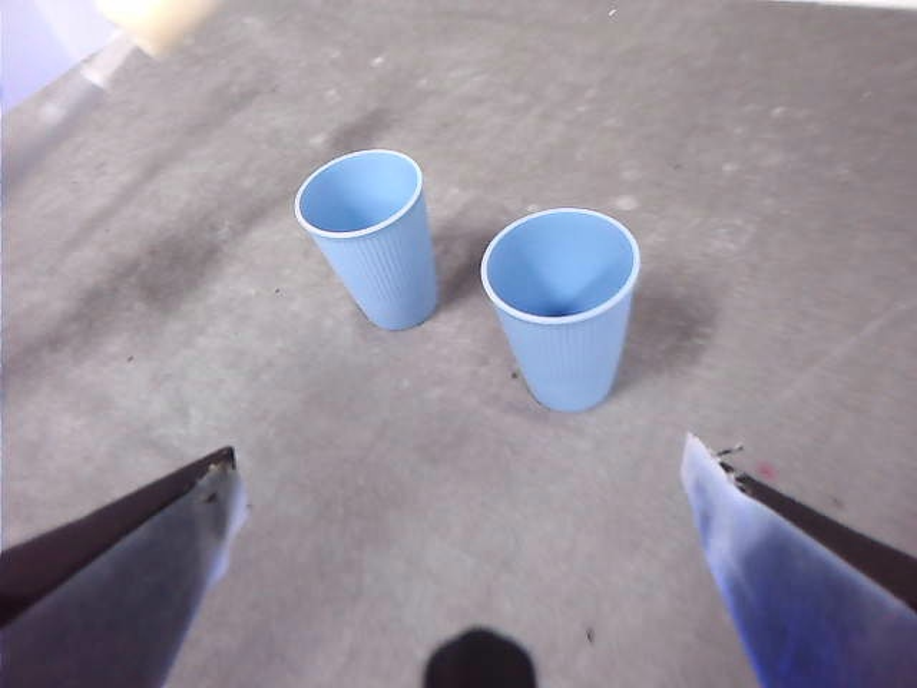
1. Project the fingertip-to-blue ribbed cup seen at [361, 207] vector onto the approach axis: how long is it?
33.5 cm.
2. Does the blue ribbed cup seen at [361, 207] lie left or right of the jaws?
Left for the blue ribbed cup seen at [361, 207].
